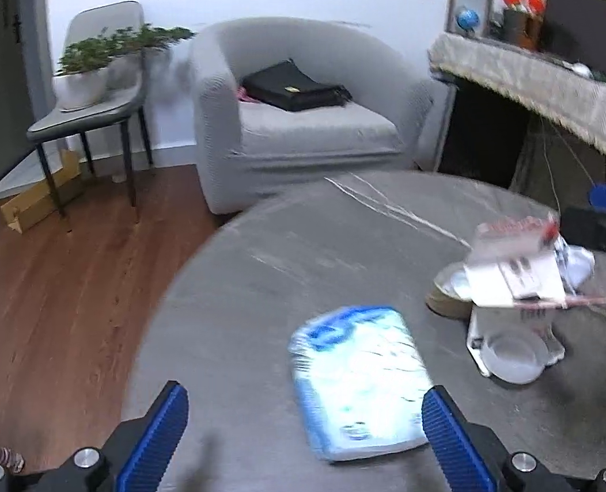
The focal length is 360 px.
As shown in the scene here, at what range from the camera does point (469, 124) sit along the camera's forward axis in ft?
4.506

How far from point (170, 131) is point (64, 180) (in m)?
0.531

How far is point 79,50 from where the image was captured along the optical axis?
0.872 meters

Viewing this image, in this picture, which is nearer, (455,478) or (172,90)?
(455,478)

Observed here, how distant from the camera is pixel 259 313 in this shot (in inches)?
7.74

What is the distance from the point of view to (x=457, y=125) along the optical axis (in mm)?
1378

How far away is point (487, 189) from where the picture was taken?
357mm

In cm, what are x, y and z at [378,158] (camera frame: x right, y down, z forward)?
(23.4, -27.7, 106.9)

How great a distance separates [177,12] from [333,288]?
148.6cm

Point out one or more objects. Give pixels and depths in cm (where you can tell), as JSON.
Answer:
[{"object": "covered sideboard", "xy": [593, 107]}, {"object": "blue-and-white plastic packet", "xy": [357, 378], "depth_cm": 14.2}, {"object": "white lid", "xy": [515, 355], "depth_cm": 16.3}, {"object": "carton", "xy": [518, 269], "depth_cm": 18.7}, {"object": "round grey table", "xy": [305, 257], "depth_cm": 23.9}]

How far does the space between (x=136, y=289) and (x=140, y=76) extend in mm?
849

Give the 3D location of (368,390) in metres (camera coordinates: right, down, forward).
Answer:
(0.027, 0.059, 0.137)

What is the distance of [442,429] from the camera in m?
0.090

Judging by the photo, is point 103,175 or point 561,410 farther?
point 103,175

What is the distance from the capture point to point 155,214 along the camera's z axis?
1.242 m

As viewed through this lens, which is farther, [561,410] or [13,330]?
[13,330]

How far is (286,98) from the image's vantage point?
105.8cm

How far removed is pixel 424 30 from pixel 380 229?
1.560 meters
